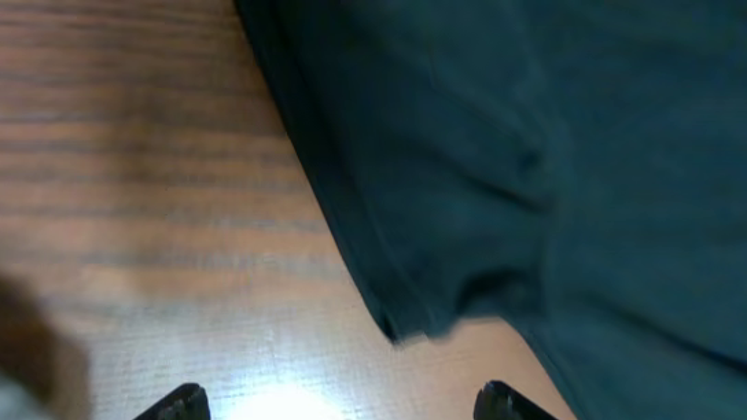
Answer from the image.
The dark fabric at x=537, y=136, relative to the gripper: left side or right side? right
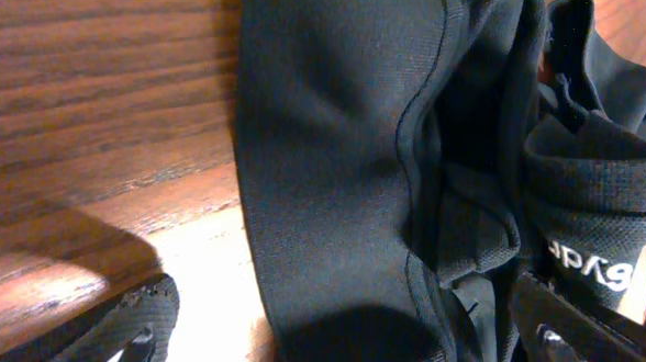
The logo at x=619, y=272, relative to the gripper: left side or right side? right
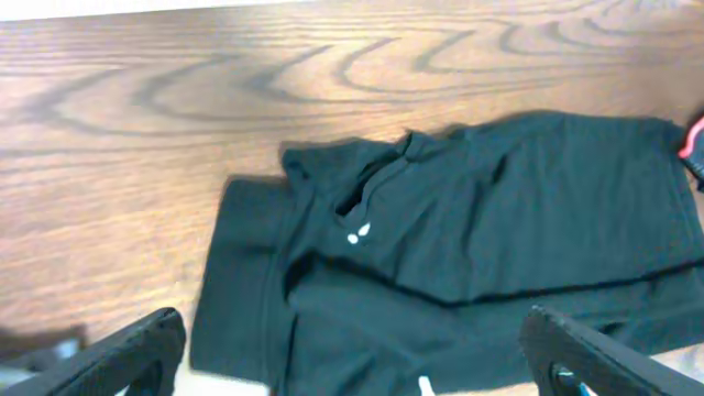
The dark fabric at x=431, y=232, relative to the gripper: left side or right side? right
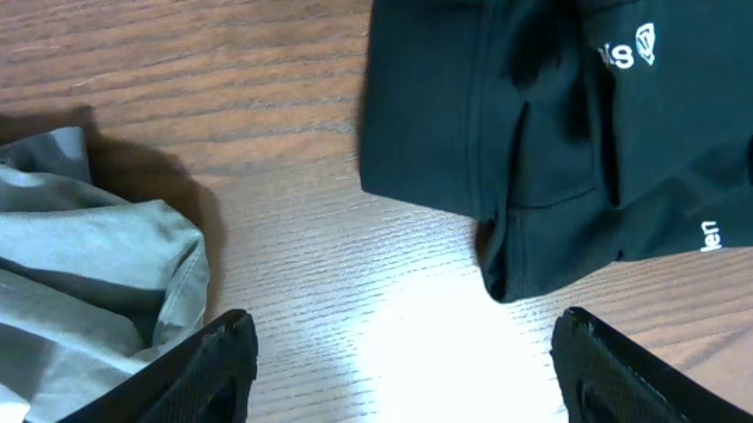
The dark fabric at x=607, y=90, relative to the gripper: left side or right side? right
